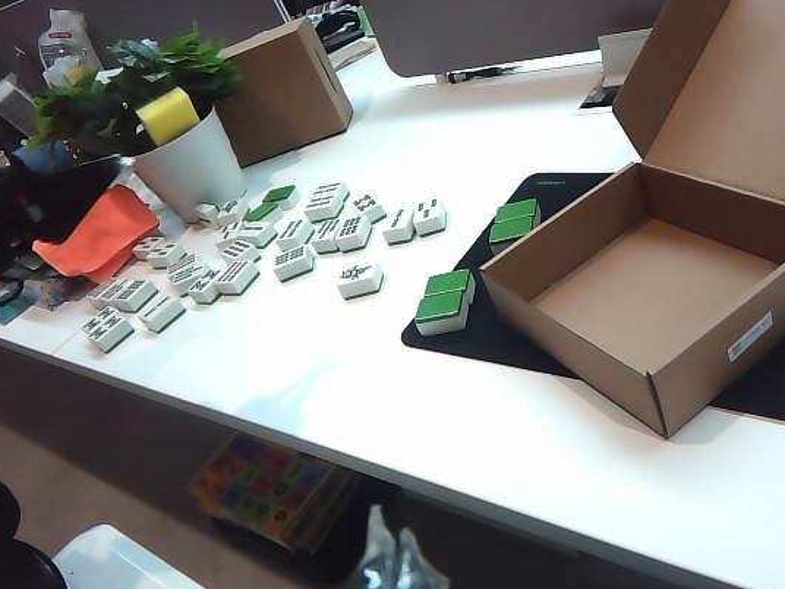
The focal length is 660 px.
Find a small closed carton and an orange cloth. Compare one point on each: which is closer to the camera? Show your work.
Small closed carton: at (280, 90), depth ~ 108.5 cm
Orange cloth: at (90, 236), depth ~ 97.0 cm
Comparison: 97.0 < 108.5
Closer: orange cloth
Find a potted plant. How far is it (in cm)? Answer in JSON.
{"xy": [201, 163], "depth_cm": 98.6}
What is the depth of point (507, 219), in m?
0.687
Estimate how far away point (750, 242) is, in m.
0.543
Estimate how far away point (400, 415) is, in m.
0.557
